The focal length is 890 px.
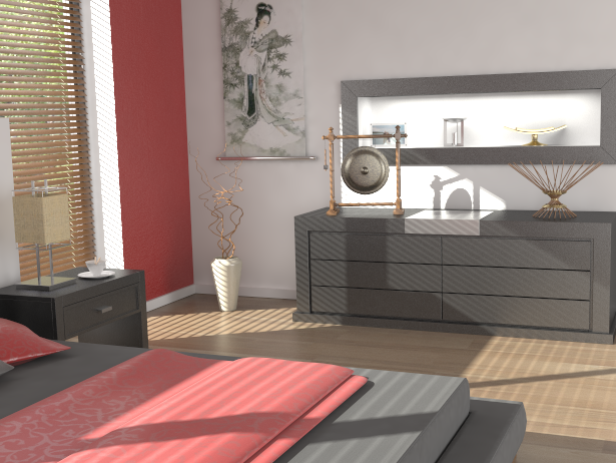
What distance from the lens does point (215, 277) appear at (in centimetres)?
536

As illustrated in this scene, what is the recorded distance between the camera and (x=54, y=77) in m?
4.99

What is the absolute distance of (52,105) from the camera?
4.89 m

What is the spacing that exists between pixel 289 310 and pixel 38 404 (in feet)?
9.38

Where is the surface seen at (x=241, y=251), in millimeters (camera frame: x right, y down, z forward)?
(-434, 128, 5826)

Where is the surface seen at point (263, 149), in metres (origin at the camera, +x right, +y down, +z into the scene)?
(-0.28, -0.52, 5.65)

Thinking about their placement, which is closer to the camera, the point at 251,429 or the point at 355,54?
the point at 251,429

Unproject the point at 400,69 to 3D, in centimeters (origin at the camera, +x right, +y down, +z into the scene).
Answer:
(54, -95, 525)

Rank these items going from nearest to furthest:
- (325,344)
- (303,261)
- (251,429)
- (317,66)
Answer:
(251,429) → (325,344) → (303,261) → (317,66)

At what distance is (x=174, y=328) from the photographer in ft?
16.4

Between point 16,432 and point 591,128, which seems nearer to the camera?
point 16,432

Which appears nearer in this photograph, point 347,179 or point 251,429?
point 251,429

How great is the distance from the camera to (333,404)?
2.62 m

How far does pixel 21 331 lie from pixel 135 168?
2192mm

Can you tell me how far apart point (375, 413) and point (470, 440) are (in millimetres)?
328

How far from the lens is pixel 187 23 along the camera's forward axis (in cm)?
576

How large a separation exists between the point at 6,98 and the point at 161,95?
3.97 ft

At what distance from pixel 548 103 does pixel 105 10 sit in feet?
8.56

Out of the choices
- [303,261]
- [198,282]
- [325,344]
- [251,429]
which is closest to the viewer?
[251,429]

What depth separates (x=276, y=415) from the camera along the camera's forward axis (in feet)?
8.06

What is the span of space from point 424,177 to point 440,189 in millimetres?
120

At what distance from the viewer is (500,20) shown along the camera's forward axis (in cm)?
500

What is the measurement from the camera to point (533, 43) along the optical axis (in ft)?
16.2
